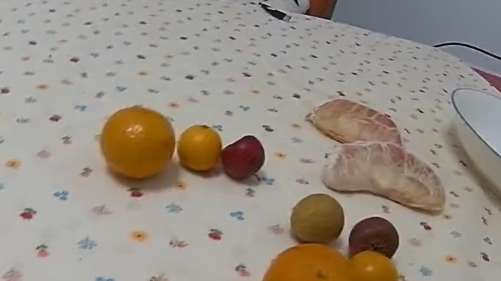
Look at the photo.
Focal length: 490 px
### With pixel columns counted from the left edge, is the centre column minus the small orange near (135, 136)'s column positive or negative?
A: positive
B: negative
A

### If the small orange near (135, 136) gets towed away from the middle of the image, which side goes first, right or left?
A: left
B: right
A

